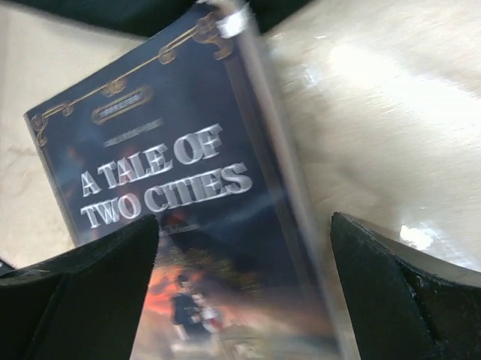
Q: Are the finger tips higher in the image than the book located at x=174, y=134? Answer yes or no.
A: No
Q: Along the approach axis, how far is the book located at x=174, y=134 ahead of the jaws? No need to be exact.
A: Approximately 25 mm
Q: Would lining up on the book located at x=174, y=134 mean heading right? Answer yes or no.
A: No
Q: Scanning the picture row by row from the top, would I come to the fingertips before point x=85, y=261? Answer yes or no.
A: Yes
